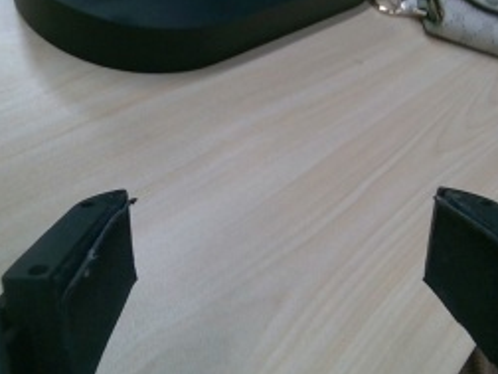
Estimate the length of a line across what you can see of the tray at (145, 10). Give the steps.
Actual span ≈ 21.3 cm
Edge pixels: (18, 11), (340, 11)
Span in pixels = 340 - 18 = 322 px
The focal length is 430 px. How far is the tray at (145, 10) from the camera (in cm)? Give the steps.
Depth = focal length × actual span / span in pixels = 430 × 21.3 / 322 = 28.4 cm
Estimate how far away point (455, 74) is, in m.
0.308
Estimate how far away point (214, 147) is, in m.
0.215
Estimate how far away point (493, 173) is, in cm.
25.3
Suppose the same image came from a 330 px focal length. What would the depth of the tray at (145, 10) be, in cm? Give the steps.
Depth = focal length × actual span / span in pixels = 330 × 21.3 / 322 = 21.8 cm
